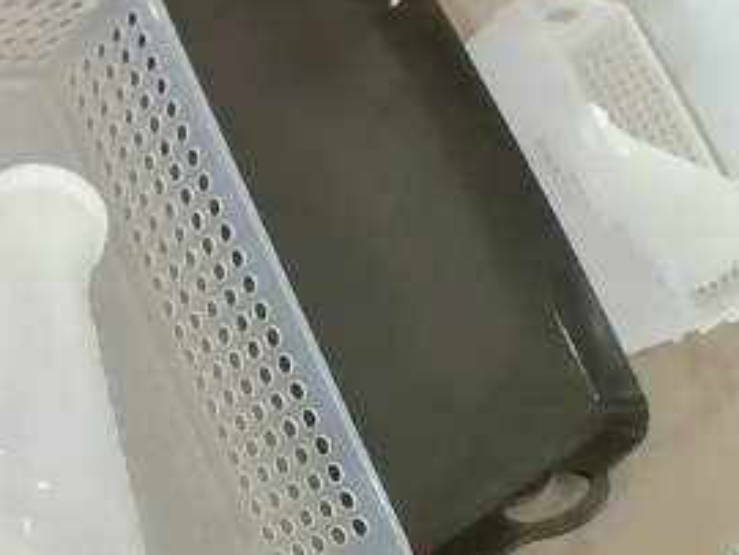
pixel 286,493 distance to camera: 39.7 cm.
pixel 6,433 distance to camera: 25.6 cm.
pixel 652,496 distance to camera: 67.4 cm.
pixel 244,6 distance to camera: 58.4 cm.
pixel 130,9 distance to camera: 41.4 cm.
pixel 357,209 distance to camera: 56.8 cm.
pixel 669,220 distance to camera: 75.8 cm.
